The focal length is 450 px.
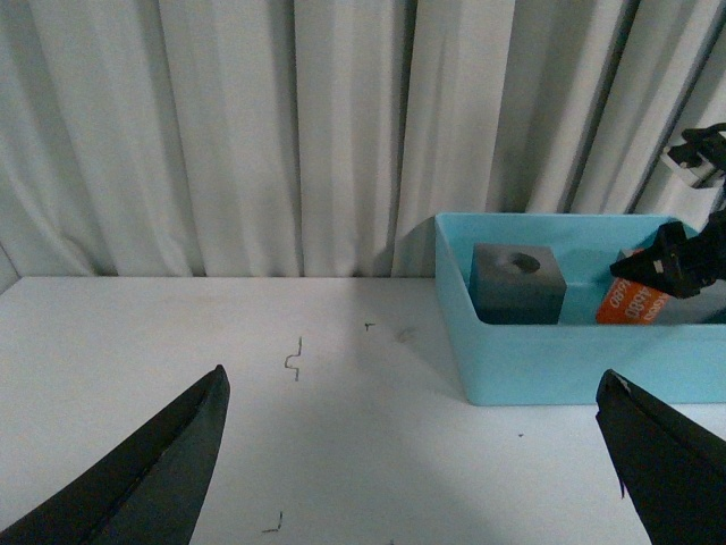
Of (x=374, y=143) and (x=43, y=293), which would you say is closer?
(x=374, y=143)

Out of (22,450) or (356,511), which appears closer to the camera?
(356,511)

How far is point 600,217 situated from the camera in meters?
0.572

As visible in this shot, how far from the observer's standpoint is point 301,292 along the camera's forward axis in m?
0.596

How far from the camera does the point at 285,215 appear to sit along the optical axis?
1.883 ft

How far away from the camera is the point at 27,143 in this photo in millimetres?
516

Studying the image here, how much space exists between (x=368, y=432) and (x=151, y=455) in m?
0.357

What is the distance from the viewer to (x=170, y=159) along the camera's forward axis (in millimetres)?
535

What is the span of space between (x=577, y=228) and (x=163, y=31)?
1.726ft

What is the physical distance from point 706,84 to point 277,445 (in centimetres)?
58.8

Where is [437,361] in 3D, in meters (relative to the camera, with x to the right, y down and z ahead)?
(0.081, 0.089, 0.490)

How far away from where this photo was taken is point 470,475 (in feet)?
1.220

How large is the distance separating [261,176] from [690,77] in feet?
1.620

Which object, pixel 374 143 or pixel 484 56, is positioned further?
pixel 374 143

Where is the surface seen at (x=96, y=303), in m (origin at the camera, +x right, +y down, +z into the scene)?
(-0.337, 0.031, 0.570)

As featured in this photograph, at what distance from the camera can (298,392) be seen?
45.0 centimetres

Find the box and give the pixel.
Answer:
(567, 363)

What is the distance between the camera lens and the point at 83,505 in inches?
2.45
